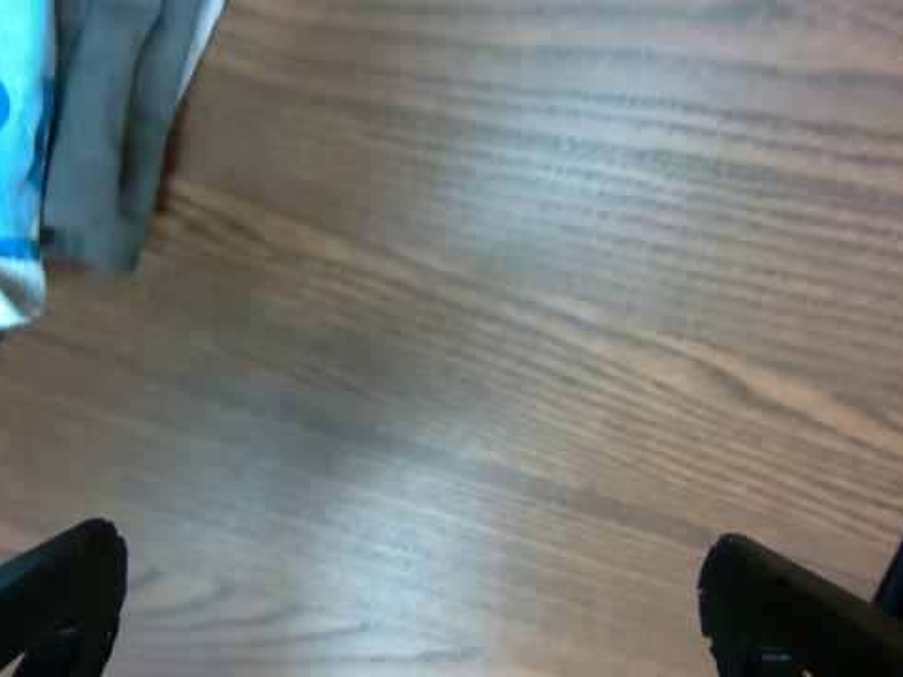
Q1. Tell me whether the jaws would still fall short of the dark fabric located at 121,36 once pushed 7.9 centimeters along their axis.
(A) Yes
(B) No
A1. (A)

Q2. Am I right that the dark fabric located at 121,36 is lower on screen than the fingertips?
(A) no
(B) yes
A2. (A)

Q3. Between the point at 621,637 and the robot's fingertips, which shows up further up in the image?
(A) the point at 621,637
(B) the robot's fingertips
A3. (B)

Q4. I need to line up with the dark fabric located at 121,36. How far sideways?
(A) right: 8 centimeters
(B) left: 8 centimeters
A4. (B)

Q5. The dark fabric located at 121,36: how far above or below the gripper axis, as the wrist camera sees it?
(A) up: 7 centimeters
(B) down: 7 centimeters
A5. (A)

